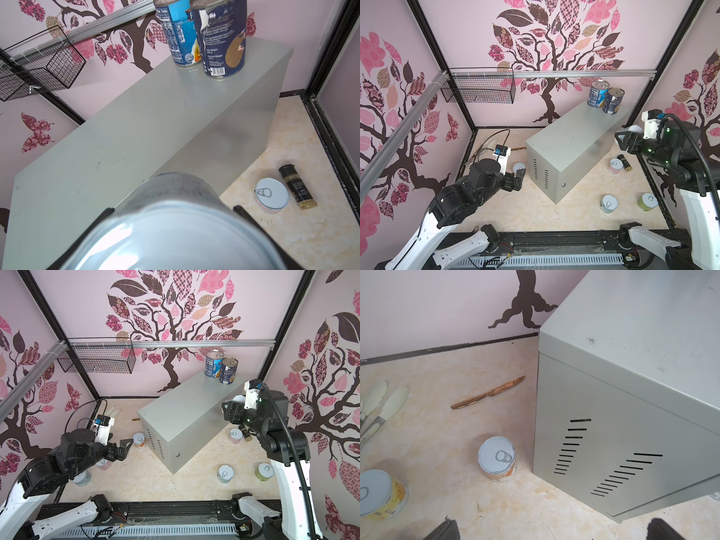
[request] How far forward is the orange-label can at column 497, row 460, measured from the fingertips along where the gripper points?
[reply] about 26.2 centimeters
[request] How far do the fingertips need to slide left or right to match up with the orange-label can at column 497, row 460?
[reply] left by 10.3 centimeters
